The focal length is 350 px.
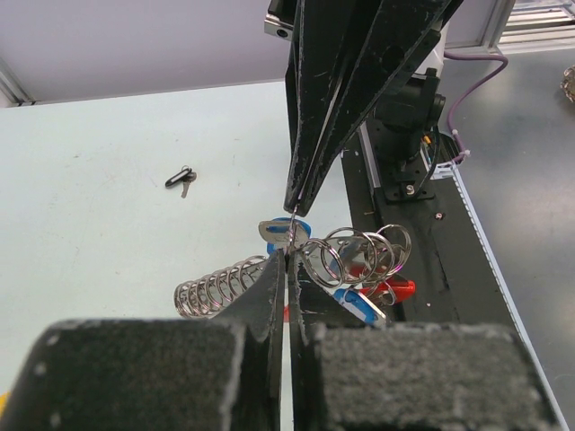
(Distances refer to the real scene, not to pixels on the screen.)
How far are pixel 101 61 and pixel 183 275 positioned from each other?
1.804ft

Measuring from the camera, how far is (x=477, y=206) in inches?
19.15

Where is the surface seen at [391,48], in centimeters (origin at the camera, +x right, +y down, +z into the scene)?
(3.6, -6.1, 12.5)

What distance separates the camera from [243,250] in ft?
1.56

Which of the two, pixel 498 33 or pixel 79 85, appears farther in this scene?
pixel 79 85

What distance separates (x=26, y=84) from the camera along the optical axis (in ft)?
2.52

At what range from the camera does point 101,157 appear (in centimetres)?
61.3

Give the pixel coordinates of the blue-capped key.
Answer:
(274, 229)

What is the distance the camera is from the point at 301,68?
0.14m

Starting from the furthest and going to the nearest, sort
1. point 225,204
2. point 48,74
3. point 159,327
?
point 48,74 > point 225,204 > point 159,327

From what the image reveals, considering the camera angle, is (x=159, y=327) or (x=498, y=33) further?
(x=498, y=33)

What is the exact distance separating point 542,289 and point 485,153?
0.23 metres

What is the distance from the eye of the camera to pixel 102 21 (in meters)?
0.67

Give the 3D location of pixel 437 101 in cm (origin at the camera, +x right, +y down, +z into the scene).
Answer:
(18.2, -14.5, 43.4)

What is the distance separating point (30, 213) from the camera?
548mm

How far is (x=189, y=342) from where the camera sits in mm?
34

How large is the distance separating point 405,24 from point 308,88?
40mm

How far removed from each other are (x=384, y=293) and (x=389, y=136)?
0.37m
